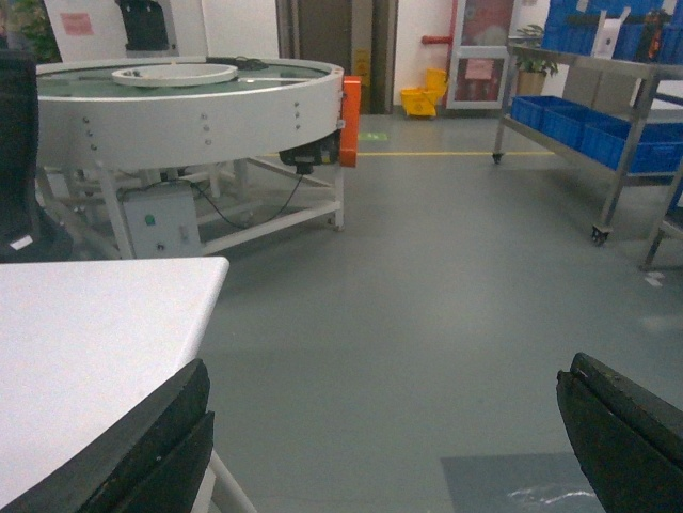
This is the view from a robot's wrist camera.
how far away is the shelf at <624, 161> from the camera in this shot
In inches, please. The camera is 84.8 inches from the shelf at <624, 161>.
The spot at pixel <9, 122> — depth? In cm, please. The camera is 107.4 centimetres from the spot at pixel <9, 122>.
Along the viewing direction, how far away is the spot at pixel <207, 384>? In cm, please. Around 10.3 centimetres.
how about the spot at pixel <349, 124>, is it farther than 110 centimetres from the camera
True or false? true
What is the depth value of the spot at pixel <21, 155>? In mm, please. Close to 1141 millimetres.
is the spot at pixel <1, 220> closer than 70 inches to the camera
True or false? true
